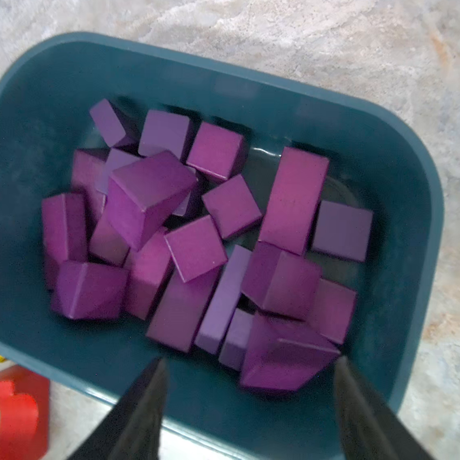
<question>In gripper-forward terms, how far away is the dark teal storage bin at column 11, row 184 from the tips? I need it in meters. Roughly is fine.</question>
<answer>0.08 meters</answer>
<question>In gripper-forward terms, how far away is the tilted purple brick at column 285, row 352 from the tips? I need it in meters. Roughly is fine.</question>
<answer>0.02 meters</answer>
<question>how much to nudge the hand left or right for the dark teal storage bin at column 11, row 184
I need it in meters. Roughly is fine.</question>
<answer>left: 0.14 meters</answer>
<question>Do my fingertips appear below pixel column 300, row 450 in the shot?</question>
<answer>no</answer>
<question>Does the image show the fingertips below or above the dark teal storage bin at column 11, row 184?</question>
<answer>below</answer>
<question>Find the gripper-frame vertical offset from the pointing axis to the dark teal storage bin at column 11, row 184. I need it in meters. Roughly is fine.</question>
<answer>up: 0.03 meters</answer>
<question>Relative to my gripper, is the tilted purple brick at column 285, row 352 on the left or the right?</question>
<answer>right</answer>
